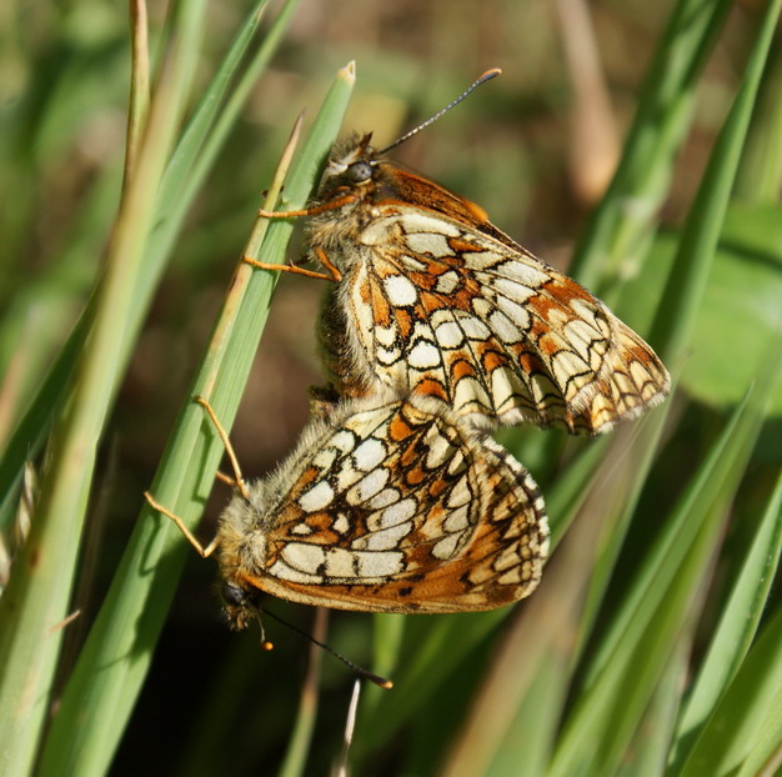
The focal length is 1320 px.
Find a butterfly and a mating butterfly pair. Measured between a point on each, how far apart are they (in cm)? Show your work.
Butterfly: at (461, 307), depth ~ 8.9 cm
Mating butterfly pair: at (426, 405), depth ~ 8.4 cm
Offset in the image plane ~ 0.7 cm
Depth offset = 8.9 - 8.4 = 0.5 cm
Total distance = sqrt(offset in the image plane**2 + depth offset**2) = sqrt(0.7**2 + 0.5**2) = 0.9 cm
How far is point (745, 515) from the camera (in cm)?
9.1
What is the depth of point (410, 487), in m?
0.082
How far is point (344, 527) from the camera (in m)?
0.080
